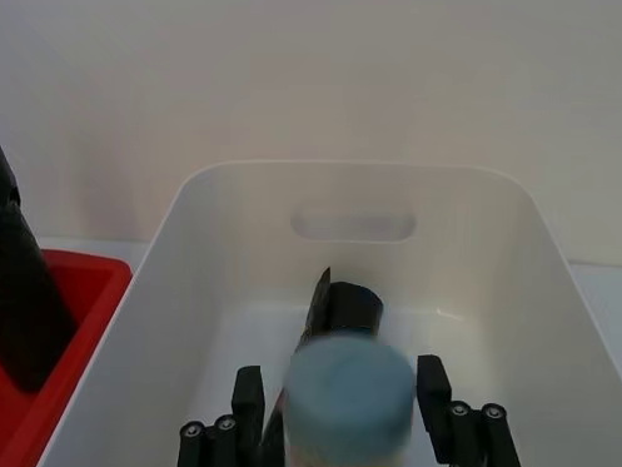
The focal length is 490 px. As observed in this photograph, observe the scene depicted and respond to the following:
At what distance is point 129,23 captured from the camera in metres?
0.305

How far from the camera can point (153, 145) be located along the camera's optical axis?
14.25 inches

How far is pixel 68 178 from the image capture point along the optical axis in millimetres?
390

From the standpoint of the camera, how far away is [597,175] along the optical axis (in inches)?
13.29

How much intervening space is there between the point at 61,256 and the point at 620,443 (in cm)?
30.0

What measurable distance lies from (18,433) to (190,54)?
0.228 metres

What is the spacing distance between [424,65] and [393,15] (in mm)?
37

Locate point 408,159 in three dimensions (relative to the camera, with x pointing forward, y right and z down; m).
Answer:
(0.347, 0.069, -0.052)

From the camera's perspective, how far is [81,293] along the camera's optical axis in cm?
30.5

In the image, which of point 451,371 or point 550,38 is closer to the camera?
point 550,38

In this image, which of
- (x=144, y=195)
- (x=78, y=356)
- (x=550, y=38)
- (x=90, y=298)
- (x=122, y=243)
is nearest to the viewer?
(x=78, y=356)

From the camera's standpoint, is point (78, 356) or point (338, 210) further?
point (338, 210)

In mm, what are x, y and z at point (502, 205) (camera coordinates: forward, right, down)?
(278, 110, -16)

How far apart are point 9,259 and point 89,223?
171 mm

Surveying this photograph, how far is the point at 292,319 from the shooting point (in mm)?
340

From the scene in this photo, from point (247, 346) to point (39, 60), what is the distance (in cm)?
23.4

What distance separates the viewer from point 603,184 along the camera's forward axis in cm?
34.2

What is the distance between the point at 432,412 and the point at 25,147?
0.361m

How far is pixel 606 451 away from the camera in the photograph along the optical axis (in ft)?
0.611

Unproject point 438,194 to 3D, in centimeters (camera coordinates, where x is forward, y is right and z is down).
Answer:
(28.6, 7.5, -2.3)

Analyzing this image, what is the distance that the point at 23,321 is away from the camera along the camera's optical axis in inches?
10.84

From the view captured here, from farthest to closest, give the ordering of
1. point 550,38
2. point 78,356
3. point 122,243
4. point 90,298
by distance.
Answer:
point 122,243 > point 90,298 > point 550,38 > point 78,356
